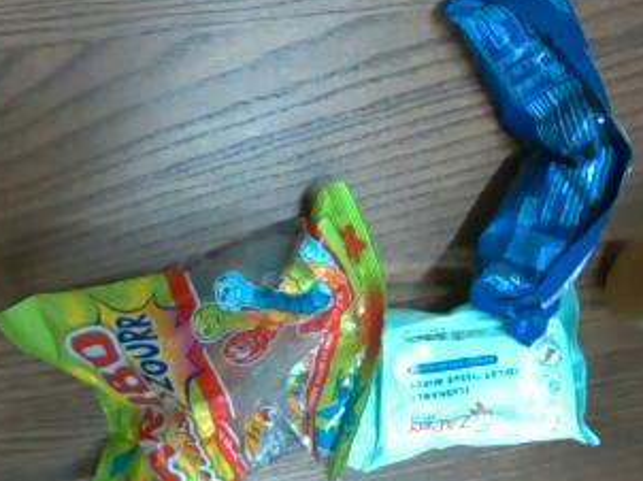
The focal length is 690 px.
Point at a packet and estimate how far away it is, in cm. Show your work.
Position in the image: (473, 388)
Edges: (457, 308), (473, 446)
Size in the image = √((473 − 457)² + (446 − 308)²) = 139 px
Actual size ≈ 6.7 cm
Distance from the camera = focal length × actual size / size in the image = 690 × 6.7 / 139 = 33.3 cm
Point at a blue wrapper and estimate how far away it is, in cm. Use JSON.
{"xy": [516, 20], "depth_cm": 31.6}
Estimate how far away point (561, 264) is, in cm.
32.7
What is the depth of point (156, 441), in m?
0.292
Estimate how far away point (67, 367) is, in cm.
29.3
